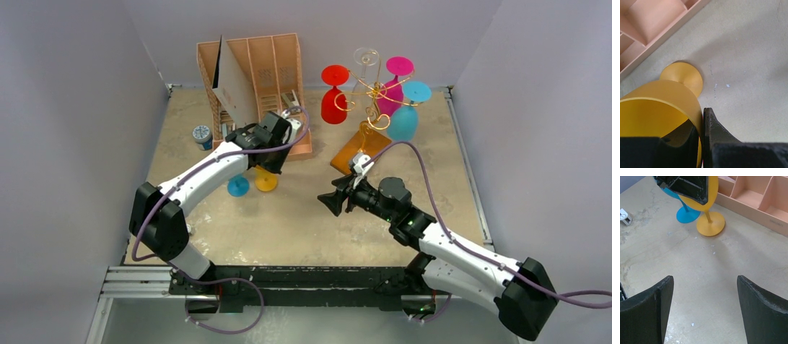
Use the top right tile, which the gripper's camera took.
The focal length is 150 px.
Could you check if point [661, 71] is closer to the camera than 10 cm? No.
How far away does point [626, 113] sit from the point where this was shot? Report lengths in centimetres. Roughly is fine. Roughly 13 cm.
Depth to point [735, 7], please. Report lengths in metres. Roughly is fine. It's roughly 0.23 m from the lens.
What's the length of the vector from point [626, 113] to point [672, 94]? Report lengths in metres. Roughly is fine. Best guess: 0.05 m.
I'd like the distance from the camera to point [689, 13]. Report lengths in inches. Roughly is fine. Close to 8 in.
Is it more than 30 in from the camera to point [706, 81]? No.
